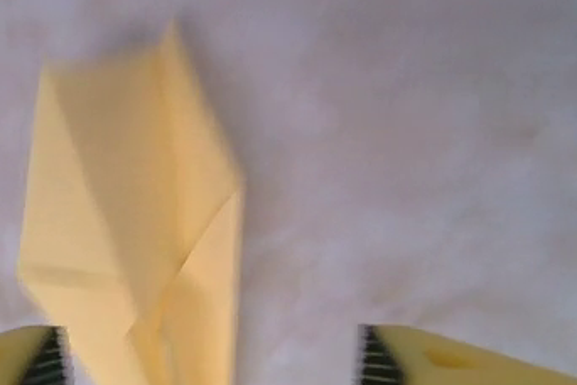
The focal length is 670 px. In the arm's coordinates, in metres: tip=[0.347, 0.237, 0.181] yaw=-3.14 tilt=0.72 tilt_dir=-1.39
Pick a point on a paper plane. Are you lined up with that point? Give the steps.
Paper plane: at (134, 218)
Spot straight below the gripper: (281, 309)
Offset right in the picture ≈ -0.062 m
Offset up in the picture ≈ 0.037 m
Picture right, in the arm's axes = (cos(yaw), sin(yaw)) = (cos(-3.14), sin(-3.14)) = (-1.000, -0.002)
Picture up, in the arm's axes = (-sin(yaw), cos(yaw)) = (0.002, -1.000)
Move = offset right × picture right + offset up × picture up = -0.062 × (-1.000, -0.002) + 0.037 × (0.002, -1.000) = (0.062, -0.037) m
Goal = tip + move = (0.347, 0.237) + (0.062, -0.037) = (0.409, 0.200) m
Distance to move = √(0.062² + (-0.037)²) = 0.072 m
Lined up (within 0.02 m)? 0.072 ≥ 0.02, so no
